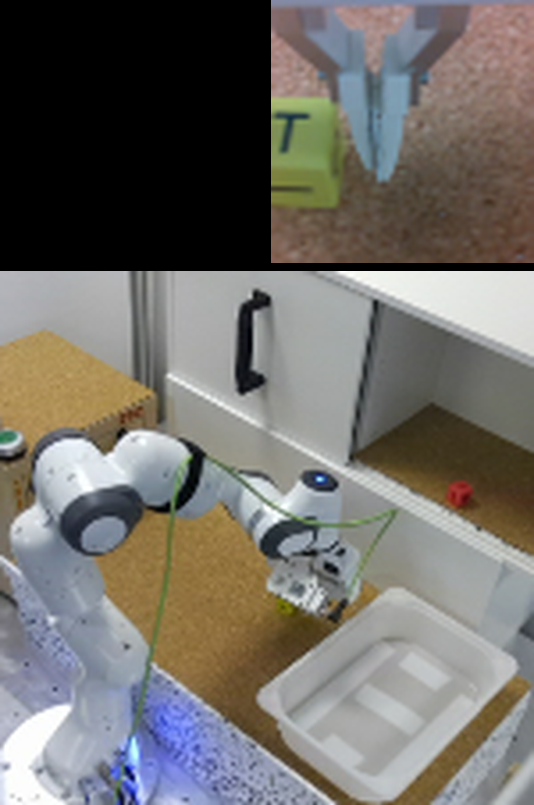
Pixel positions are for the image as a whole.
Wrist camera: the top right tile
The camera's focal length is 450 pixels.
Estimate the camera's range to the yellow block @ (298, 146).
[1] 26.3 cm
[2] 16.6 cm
[2] 16.6 cm
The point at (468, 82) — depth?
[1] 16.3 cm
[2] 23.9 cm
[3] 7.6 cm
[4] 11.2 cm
[2] 23.9 cm
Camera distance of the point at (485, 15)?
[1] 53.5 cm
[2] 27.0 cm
[2] 27.0 cm
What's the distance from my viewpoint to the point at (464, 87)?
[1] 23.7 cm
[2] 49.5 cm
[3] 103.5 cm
[1] 23.7 cm
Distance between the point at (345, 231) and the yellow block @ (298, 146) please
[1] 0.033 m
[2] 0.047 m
[2] 0.047 m
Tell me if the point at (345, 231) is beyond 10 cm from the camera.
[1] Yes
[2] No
[1] Yes
